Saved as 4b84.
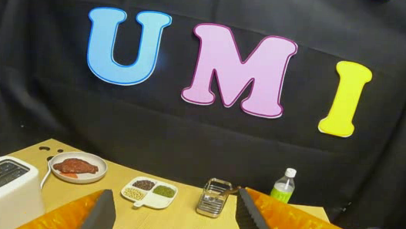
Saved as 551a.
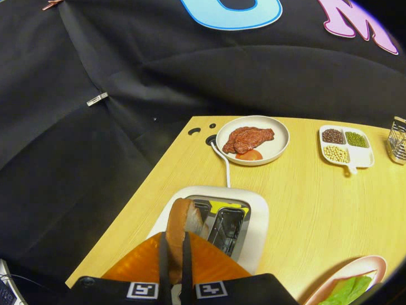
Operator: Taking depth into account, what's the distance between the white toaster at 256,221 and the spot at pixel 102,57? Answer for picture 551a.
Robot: around 84.0 cm
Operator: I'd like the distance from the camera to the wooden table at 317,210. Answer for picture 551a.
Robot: around 28.3 cm
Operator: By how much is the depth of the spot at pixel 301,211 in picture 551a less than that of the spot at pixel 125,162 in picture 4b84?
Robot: 63.2 cm
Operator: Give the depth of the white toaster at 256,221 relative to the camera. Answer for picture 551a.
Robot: around 14.8 cm
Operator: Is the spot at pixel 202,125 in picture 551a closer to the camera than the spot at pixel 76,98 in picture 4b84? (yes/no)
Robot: yes
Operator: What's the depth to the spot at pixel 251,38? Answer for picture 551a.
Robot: around 41.2 cm
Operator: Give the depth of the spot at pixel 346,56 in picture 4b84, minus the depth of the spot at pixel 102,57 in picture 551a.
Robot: 15.0 cm
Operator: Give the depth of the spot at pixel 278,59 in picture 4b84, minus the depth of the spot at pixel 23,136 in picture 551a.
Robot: 37.3 cm
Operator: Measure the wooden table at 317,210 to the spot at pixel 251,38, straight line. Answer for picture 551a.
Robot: around 51.2 cm
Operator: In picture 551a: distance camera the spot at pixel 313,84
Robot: around 44.3 cm
